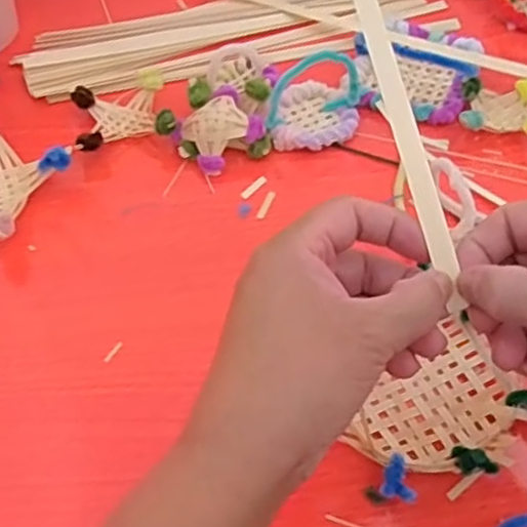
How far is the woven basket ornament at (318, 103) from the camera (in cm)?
50.6
